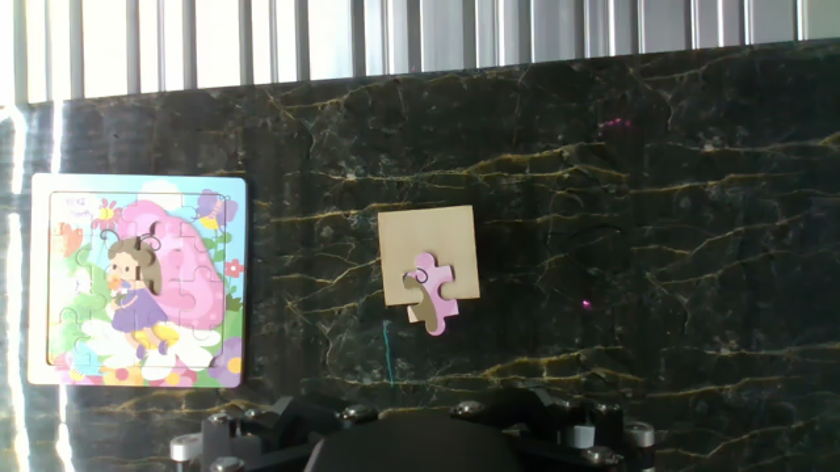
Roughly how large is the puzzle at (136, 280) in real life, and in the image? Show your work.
True span ≈ 14.7 cm
Edges: (31, 278), (244, 283)
Apparent span = √((244 − 31)² + (283 − 278)²) = 213 px
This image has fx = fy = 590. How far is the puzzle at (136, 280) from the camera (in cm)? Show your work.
Depth = focal length × true span ÷ apparent span = 590 × 14.7 ÷ 213 = 40.7 cm
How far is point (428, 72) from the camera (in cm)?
42.7
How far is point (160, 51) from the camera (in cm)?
42.4
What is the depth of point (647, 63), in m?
0.429
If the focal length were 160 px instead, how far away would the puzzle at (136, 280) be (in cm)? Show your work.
Depth = focal length × true span ÷ apparent span = 160 × 14.7 ÷ 213 = 11.0 cm
